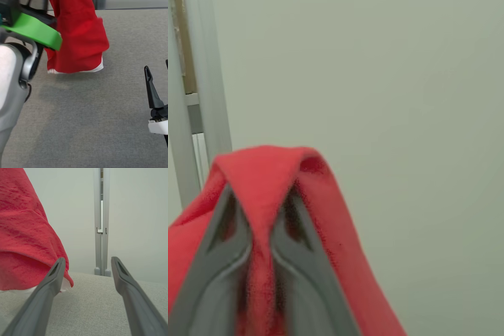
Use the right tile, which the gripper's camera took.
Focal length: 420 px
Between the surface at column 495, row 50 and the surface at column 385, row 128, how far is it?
about 26.7 cm
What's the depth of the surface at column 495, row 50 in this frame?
about 81.8 cm
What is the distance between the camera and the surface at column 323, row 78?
about 64.6 cm
